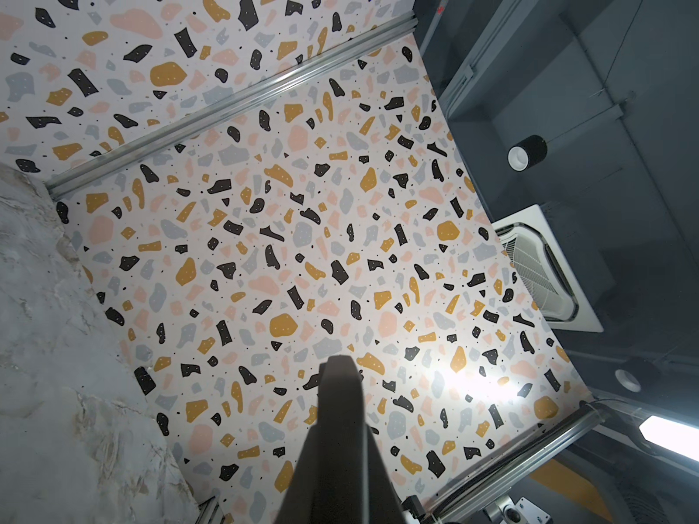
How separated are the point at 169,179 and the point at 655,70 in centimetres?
275.5

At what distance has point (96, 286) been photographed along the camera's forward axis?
24.89 inches

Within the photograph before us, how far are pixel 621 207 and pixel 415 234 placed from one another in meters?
2.433

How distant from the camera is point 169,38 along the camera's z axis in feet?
1.680

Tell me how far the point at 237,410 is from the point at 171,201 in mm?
481

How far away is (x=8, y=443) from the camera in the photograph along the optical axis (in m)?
0.307

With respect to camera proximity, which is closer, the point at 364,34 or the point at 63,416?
the point at 63,416

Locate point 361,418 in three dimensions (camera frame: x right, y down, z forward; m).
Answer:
(0.003, 0.033, 0.065)

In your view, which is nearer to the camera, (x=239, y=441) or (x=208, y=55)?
(x=208, y=55)

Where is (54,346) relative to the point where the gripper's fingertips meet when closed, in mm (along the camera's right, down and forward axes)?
(-447, 66, 331)

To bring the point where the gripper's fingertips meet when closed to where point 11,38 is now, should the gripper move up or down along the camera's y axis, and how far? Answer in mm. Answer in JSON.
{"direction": "up", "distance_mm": 341}

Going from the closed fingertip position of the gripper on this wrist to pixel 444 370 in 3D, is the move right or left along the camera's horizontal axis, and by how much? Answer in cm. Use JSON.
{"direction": "right", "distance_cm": 25.0}

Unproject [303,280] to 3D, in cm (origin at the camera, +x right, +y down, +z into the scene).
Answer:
(-11.7, 4.5, 72.6)

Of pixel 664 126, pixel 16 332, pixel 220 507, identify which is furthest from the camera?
pixel 664 126

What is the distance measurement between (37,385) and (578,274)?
2694 mm

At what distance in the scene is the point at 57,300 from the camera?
470 millimetres

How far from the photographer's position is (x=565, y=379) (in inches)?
31.44

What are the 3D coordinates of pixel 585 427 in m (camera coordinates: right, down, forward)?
(0.578, 0.381, 0.733)

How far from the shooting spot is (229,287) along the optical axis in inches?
27.07

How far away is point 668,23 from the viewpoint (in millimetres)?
1828

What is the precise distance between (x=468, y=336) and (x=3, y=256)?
934mm

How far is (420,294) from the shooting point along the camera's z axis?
784 mm

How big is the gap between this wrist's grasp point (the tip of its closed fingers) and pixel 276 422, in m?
0.668

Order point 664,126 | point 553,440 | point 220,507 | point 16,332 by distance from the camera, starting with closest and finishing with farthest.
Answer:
point 16,332, point 220,507, point 553,440, point 664,126

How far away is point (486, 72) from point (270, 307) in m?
2.724

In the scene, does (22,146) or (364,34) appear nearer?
(22,146)

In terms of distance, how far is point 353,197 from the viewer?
0.774m
